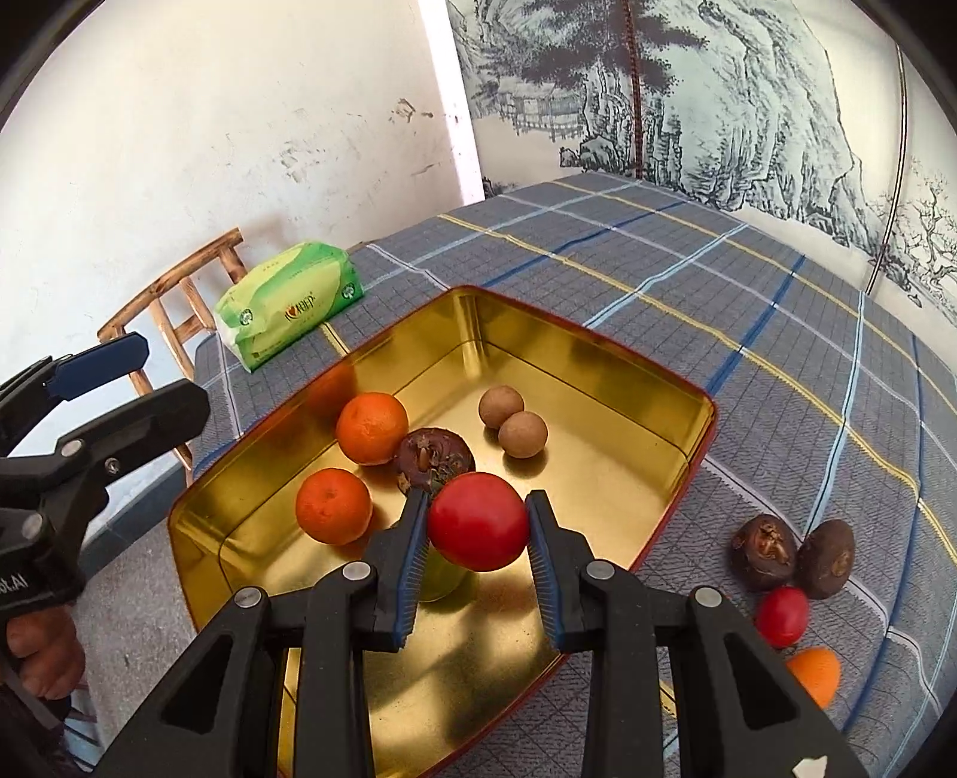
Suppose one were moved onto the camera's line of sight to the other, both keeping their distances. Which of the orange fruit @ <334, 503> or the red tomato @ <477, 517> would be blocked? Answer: the orange fruit
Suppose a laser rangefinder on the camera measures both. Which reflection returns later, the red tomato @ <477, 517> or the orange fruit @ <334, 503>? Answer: the orange fruit
